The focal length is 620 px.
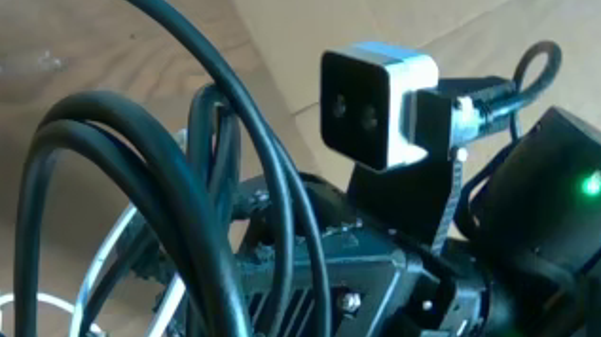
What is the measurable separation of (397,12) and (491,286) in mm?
634

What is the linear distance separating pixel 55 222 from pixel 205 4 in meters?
0.487

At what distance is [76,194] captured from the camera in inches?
17.29

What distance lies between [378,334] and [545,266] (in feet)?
0.299

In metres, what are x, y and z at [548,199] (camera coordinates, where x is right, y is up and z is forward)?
(0.099, -0.013, 0.262)

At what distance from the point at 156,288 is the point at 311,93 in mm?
497

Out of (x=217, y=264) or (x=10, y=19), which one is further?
(x=10, y=19)

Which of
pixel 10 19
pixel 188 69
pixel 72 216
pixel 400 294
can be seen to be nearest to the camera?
pixel 400 294

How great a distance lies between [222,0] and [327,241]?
728 mm

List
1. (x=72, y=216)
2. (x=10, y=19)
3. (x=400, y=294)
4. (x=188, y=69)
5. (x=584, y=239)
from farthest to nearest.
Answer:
(x=188, y=69) → (x=10, y=19) → (x=72, y=216) → (x=584, y=239) → (x=400, y=294)

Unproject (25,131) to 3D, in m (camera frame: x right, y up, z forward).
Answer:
(-0.197, 0.026, 0.419)

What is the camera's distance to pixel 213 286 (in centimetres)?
8.2

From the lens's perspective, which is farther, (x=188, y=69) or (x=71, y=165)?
(x=188, y=69)

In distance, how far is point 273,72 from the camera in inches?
36.07

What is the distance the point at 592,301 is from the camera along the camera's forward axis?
0.271 metres

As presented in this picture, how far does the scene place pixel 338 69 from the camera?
0.235 metres

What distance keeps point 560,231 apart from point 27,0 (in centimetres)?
42.8

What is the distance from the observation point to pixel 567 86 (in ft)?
2.668

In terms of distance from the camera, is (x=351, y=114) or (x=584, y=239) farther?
(x=584, y=239)

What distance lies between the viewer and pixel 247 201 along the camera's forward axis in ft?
0.757

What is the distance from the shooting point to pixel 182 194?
0.085 m

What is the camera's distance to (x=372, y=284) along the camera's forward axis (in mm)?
208

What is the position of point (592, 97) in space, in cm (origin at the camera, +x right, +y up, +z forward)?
(35.7, 8.8, 80.9)
